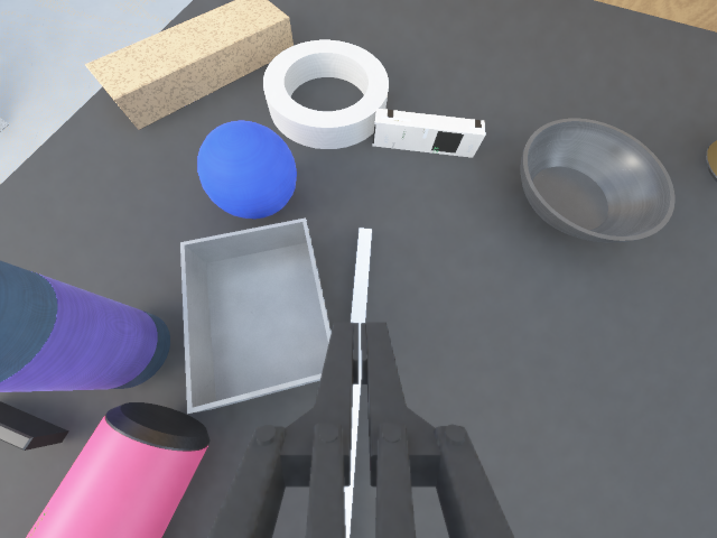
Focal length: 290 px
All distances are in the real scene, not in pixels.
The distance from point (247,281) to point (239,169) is 3.1 in.
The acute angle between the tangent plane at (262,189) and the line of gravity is 25 deg.
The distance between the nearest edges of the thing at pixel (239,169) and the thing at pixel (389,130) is 3.0 in.
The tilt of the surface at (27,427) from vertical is 0 deg.
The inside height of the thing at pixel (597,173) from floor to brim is 1.2 in.
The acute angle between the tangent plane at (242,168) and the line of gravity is 53 deg.
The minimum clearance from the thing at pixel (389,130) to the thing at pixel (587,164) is 1.3 in.
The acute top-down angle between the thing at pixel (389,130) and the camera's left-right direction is 6 deg.
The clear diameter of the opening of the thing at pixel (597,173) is 4.2 in.
